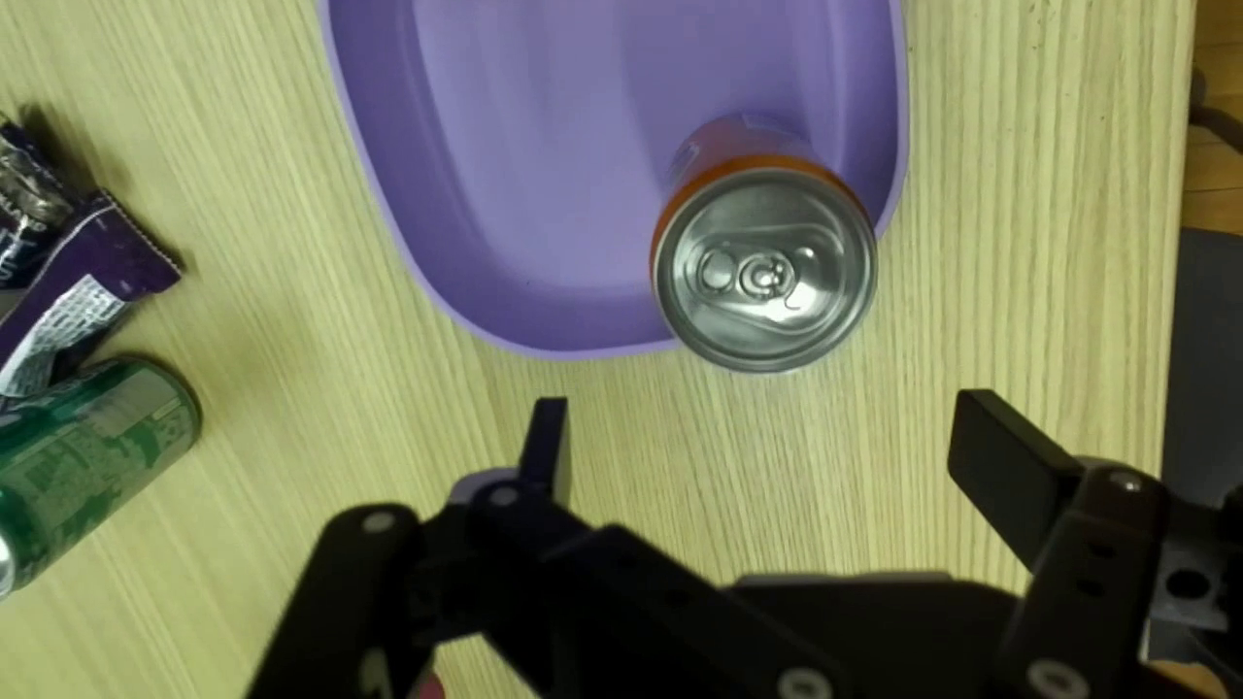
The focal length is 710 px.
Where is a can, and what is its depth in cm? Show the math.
Position in the image: (761, 265)
Edge pixels: (669, 326), (835, 175)
Span in the image = √((835 − 669)² + (326 − 175)²) = 224 px
Actual span ≈ 5.2 cm
Depth = focal length × actual span ÷ span in the image = 710 × 5.2 ÷ 224 = 16.5 cm
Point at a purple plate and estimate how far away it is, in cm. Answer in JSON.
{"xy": [528, 103], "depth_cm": 26.7}
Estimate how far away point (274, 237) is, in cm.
29.9
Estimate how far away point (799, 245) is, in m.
0.166
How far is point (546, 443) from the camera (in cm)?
13.5
